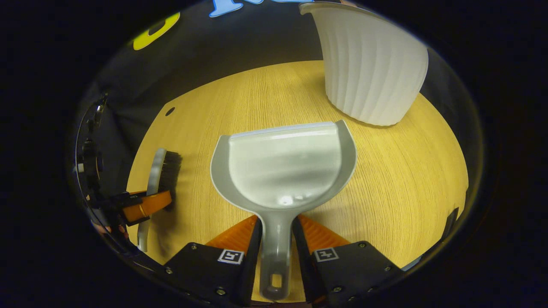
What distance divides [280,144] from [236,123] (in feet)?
0.378

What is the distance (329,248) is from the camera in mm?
69

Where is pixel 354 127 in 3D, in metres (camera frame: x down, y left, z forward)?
(-0.074, -0.137, 0.196)

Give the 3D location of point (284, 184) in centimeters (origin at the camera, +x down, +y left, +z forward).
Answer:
(2.3, -1.7, 17.0)

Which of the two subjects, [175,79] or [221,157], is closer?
[221,157]

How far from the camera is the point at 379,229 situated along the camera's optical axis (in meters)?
0.123

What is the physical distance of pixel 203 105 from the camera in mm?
320

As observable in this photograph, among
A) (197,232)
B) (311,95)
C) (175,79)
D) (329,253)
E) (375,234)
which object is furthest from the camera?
(175,79)

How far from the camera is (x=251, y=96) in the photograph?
285 millimetres

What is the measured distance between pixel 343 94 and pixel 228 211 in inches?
10.25

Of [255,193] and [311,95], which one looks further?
[311,95]

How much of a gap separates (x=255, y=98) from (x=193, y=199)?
10.26 inches

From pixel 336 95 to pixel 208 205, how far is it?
283 mm

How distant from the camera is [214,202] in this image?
189 mm

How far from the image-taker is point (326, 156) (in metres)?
0.171

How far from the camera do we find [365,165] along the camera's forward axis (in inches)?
6.52

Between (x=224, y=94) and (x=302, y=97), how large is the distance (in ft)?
0.683

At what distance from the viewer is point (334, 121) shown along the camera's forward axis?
0.208 metres

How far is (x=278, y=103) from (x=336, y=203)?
0.741 feet

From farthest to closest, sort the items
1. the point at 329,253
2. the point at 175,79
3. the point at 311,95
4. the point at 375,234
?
the point at 175,79 → the point at 311,95 → the point at 375,234 → the point at 329,253

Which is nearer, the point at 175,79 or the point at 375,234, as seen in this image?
the point at 375,234

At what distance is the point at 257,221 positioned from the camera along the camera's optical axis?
12.4 centimetres

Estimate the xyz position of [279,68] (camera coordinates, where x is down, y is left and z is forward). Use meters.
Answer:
(-0.352, -0.026, 0.338)
